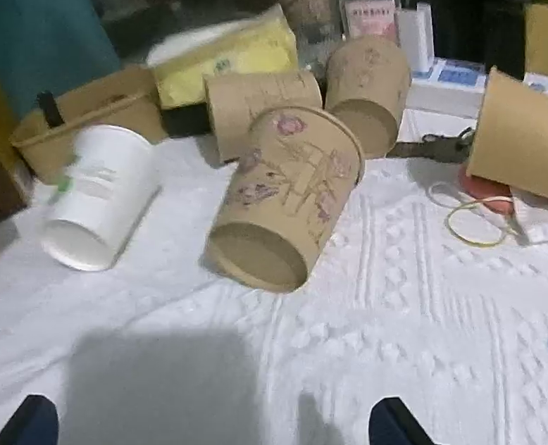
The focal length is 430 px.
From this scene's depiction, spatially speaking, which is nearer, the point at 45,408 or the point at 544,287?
the point at 45,408

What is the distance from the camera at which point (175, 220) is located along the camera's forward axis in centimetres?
31.2

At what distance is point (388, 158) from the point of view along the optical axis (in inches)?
12.67

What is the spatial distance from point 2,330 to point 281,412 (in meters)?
0.208

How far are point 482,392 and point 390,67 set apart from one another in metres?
0.245

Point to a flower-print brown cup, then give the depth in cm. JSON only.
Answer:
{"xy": [286, 200], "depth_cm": 21.0}

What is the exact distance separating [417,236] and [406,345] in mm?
78

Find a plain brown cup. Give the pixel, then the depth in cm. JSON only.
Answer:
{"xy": [539, 146], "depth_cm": 21.5}

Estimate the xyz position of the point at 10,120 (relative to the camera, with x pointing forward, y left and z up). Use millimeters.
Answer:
(411, 287, 124)

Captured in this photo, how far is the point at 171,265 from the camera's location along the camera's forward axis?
0.895 feet

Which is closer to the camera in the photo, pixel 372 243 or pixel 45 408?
pixel 45 408

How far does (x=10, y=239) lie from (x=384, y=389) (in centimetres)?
34.4

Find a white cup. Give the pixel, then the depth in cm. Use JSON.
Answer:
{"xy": [103, 189], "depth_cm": 26.7}

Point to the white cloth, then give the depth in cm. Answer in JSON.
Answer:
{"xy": [204, 372], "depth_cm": 20.4}

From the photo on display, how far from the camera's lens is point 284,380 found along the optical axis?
0.193 m

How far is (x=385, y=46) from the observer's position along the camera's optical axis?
0.331 meters

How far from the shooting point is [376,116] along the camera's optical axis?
29.8 cm

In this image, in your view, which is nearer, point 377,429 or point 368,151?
point 377,429

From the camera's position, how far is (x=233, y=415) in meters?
0.182

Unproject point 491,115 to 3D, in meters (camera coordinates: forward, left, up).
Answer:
(0.220, -0.125, 0.064)

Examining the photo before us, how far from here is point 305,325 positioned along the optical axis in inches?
8.53
